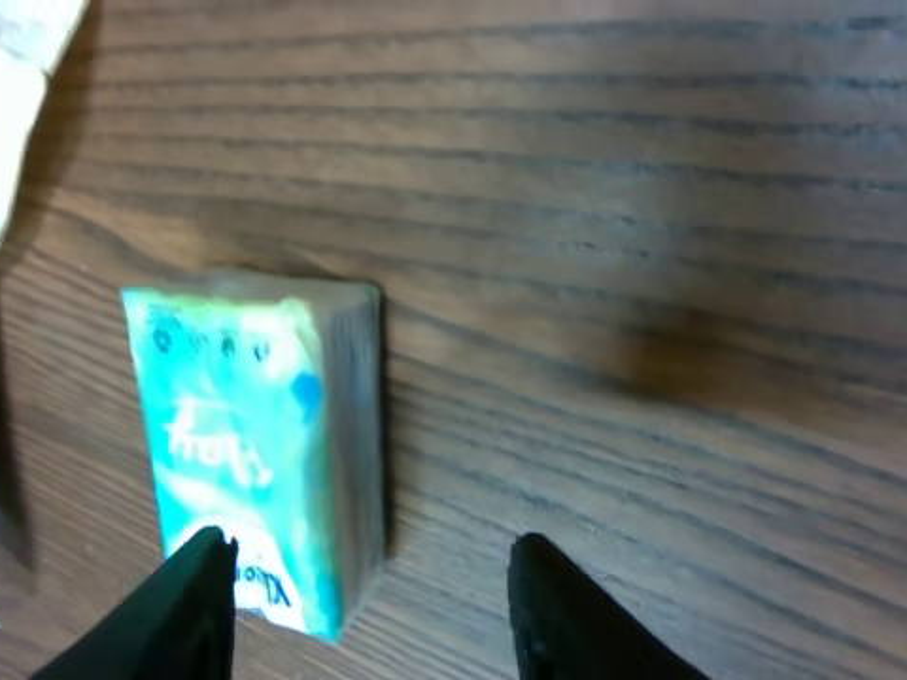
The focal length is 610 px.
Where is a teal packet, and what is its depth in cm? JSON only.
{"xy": [254, 346], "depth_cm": 11.4}
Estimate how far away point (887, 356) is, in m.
0.096
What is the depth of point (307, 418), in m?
0.114
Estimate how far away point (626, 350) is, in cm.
11.3
